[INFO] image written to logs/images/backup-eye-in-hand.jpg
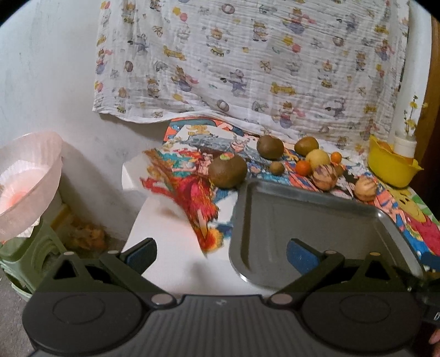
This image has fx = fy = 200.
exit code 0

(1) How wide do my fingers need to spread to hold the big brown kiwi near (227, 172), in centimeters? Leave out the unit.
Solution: 5.8
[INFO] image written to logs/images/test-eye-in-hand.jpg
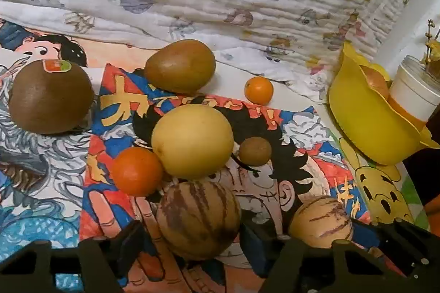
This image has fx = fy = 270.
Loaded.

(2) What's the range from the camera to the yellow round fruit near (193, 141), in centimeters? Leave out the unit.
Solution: 17.4
